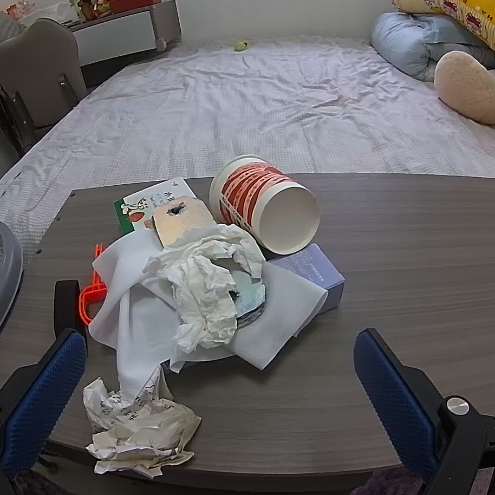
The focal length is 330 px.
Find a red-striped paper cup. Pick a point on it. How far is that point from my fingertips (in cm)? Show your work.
Where the fingertips would meet: at (222, 339), depth ≈ 12.9 cm
Red-striped paper cup: at (265, 212), depth ≈ 22.7 cm
Forward = object depth − fingertip depth = 22.7 − 12.9 = 9.8 cm
Right of the fingertips ≈ 3.0 cm
Down from the fingertips ≈ -6.1 cm
Total distance = √(forward² + right² + down²) = √(9.8² + 3.0² + (-6.1)²) = 11.9 cm
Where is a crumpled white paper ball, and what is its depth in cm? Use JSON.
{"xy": [137, 431], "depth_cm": 16.3}
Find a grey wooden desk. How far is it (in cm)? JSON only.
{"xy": [462, 291], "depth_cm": 23.2}
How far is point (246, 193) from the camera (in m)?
0.25
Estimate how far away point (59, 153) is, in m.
0.74
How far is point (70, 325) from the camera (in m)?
0.24
